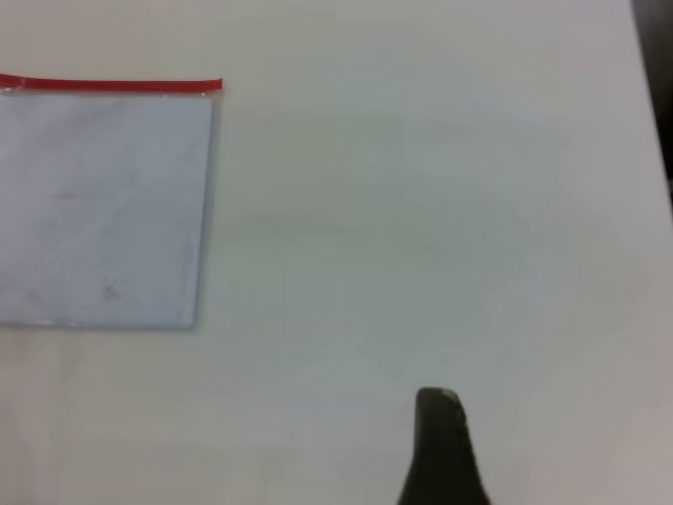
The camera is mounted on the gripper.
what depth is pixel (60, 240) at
From the viewpoint of this photo, pixel (60, 240) is 0.538 metres away.
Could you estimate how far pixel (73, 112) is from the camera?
The distance between the lens and pixel (73, 112) is 0.588 metres.
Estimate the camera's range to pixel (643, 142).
Relative to the camera, pixel (643, 142) sits at a depth of 0.576 metres.
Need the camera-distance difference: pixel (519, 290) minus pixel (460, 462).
Relative to the camera, pixel (519, 290) is deeper than pixel (460, 462) by 0.423 metres.
